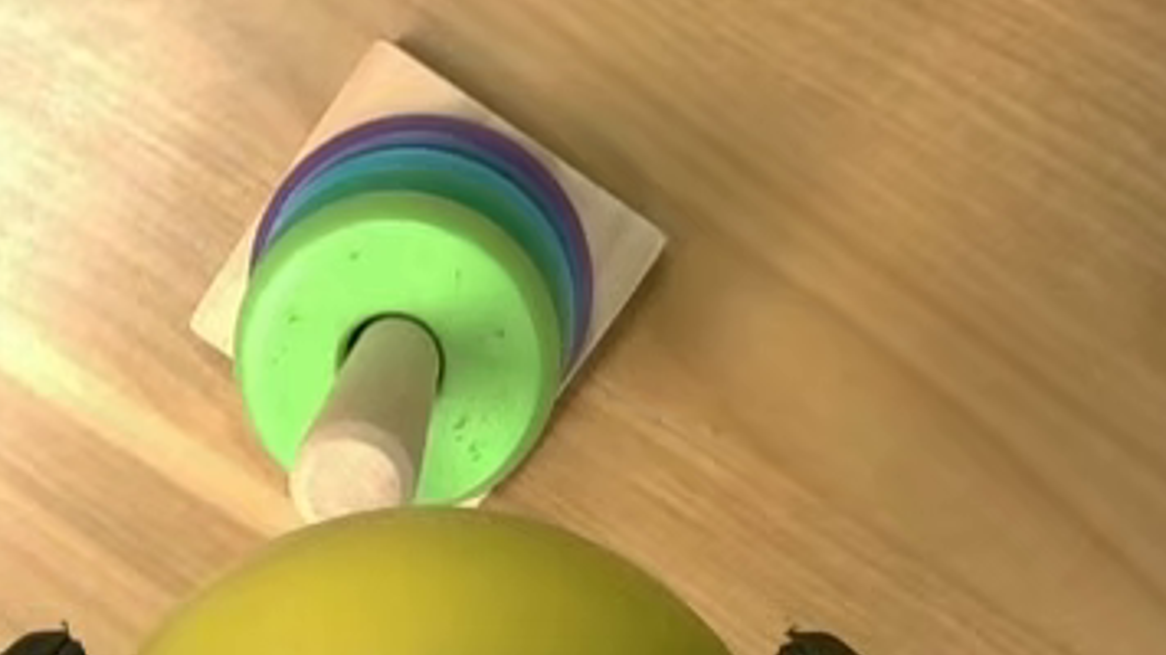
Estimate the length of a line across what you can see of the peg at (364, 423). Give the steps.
Actual span ≈ 1.3 cm
Endpoints: (324, 405), (425, 451)
Apparent span = √((425 − 324)² + (451 − 405)²) = 111 px
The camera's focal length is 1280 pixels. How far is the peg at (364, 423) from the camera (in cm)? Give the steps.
Depth = focal length × actual span / apparent span = 1280 × 1.3 / 111 = 15.0 cm
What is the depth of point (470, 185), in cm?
23.5
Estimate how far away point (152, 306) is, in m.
0.33
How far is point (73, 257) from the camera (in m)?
0.33
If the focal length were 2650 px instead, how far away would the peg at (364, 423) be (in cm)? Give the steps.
Depth = focal length × actual span / apparent span = 2650 × 1.3 / 111 = 31.0 cm
